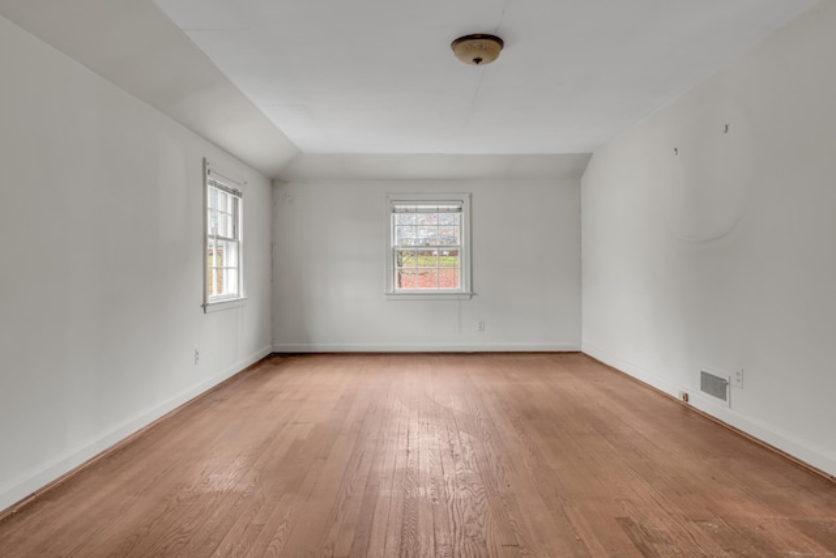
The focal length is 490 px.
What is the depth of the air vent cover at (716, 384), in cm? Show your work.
Endpoints: (700, 371), (727, 401)
Physical size ≈ 28.7 cm
Size in pixels = sqrt((727 - 700)^2 + (401 - 371)^2) = 40 px
Depth = focal length * physical size / size in pixels = 490 * 28.7 / 40 = 351.6 cm
